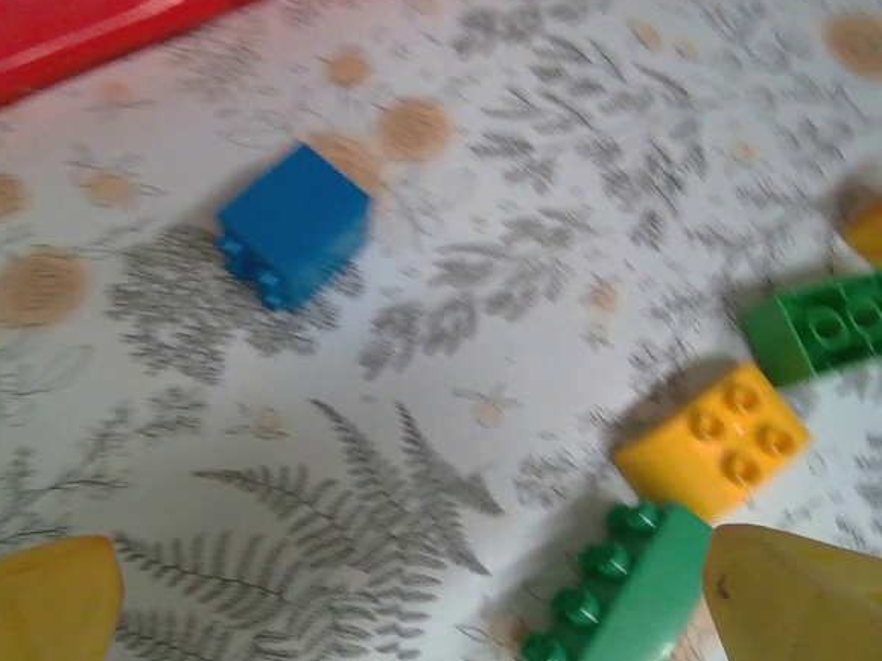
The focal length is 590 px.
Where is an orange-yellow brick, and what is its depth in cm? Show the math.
Location: (727, 442)
Edges: (684, 409), (746, 497)
Span in the image = √((746 − 684)² + (497 − 409)²) = 108 px
Physical span ≈ 3.3 cm
Depth = focal length × physical span ÷ span in the image = 590 × 3.3 ÷ 108 = 18.0 cm
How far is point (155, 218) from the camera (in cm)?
21.1
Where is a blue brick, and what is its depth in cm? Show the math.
Location: (295, 228)
Edges: (241, 277), (346, 176)
Span in the image = √((346 − 241)² + (277 − 176)²) = 146 px
Physical span ≈ 4.8 cm
Depth = focal length × physical span ÷ span in the image = 590 × 4.8 ÷ 146 = 19.4 cm
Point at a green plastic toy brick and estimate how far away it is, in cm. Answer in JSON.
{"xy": [605, 648], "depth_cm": 15.4}
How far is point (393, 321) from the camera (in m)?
0.209
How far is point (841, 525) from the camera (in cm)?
20.2
